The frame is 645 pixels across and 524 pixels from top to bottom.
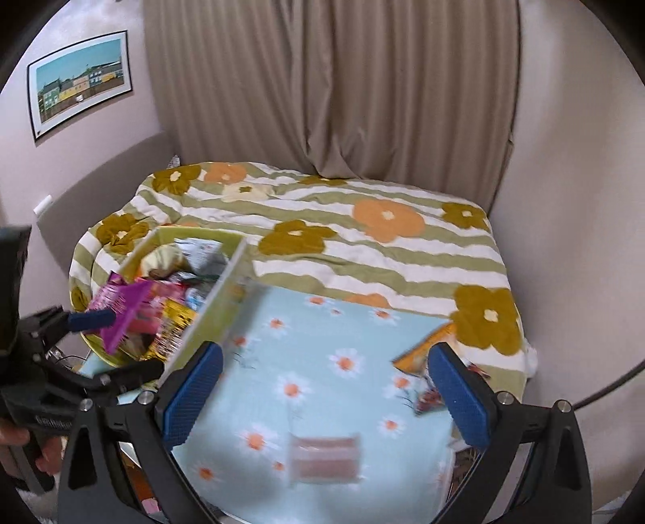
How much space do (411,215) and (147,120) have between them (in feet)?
5.814

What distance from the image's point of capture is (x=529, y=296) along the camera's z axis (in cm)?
70.8

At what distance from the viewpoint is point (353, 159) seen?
124.2 cm

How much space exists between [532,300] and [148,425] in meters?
1.054

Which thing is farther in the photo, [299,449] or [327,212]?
[327,212]

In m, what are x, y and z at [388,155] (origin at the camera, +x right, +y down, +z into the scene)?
(0.364, -0.661, 1.226)

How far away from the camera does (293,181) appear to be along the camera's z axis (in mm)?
1244

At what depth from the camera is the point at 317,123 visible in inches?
41.54

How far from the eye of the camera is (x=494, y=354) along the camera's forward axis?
53.7 cm

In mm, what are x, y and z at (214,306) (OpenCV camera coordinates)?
(-163, 48, 345)

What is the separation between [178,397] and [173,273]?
45.0cm

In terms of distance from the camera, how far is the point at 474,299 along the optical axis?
0.669m

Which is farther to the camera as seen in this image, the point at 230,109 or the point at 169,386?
the point at 230,109

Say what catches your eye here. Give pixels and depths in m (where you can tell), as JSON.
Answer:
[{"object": "striped packet", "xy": [325, 458], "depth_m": 0.276}, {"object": "orange packet", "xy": [425, 357]}]

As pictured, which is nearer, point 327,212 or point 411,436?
point 411,436

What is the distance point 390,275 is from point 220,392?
1.973 feet

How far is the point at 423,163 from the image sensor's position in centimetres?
121.0

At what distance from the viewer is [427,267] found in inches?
31.09
